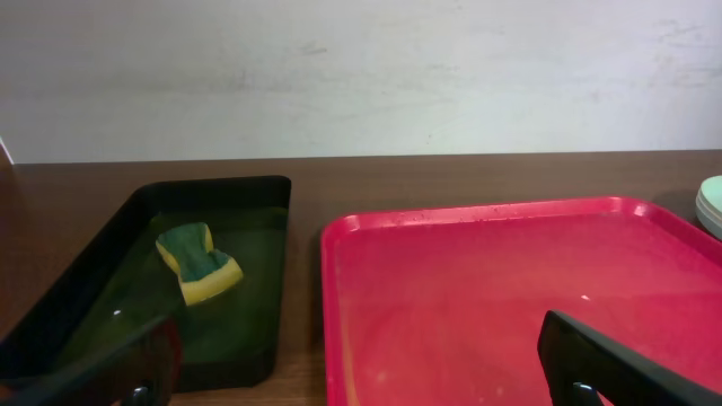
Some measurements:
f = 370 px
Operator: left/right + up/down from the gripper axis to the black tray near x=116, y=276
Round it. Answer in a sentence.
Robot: The in-plane displacement from the gripper axis to the black tray near x=116, y=276 amounts to 0.24 meters to the left and 0.15 meters down.
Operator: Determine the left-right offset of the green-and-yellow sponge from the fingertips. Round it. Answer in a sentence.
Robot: With respect to the gripper tips, the lateral displacement of the green-and-yellow sponge is 0.14 meters to the left.
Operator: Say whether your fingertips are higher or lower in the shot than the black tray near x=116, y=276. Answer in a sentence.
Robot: The fingertips are lower in the shot.
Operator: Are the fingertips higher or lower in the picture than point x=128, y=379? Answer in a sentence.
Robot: In the picture, the fingertips appear higher than point x=128, y=379.
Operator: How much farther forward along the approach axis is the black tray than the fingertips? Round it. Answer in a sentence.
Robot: In the pointing direction, the distance still to close between the jaws and the black tray is 0.22 meters.
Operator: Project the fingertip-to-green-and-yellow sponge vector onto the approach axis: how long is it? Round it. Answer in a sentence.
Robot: The approach depth from the fingertips to the green-and-yellow sponge is about 0.20 meters.
